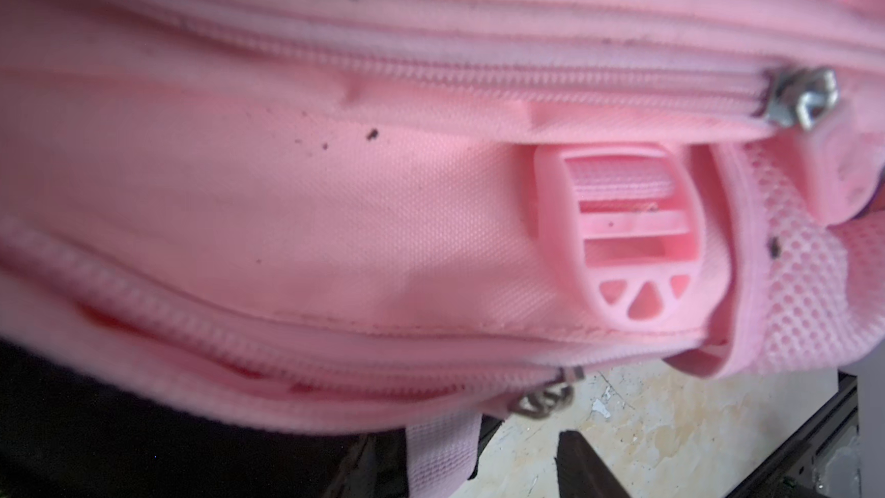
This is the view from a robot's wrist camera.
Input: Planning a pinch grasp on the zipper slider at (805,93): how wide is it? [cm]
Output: Approximately 1.5 centimetres.
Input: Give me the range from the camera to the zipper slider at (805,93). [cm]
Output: Approximately 6.9 centimetres.
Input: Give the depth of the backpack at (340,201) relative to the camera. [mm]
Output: Approximately 75 millimetres.
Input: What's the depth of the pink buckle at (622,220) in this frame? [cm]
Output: Approximately 7.7 centimetres.
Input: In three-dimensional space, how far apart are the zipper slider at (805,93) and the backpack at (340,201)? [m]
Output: Approximately 0.099 metres.
